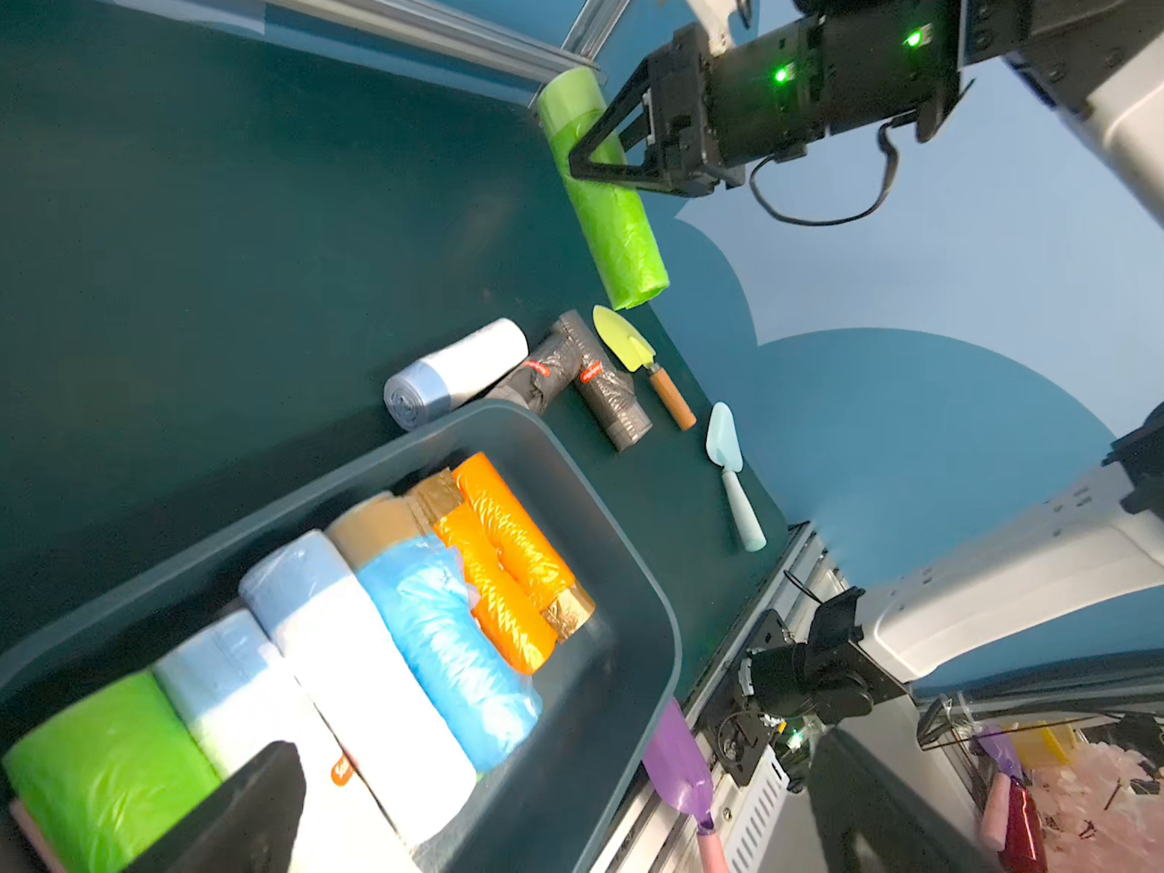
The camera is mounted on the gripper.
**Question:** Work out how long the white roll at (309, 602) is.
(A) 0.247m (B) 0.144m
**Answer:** (B) 0.144m

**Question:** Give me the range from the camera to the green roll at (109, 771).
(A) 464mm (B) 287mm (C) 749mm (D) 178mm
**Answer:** (D) 178mm

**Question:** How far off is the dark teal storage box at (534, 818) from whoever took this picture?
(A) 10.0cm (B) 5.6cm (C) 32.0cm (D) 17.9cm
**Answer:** (C) 32.0cm

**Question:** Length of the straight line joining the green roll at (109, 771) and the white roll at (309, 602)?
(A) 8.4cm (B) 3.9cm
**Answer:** (A) 8.4cm

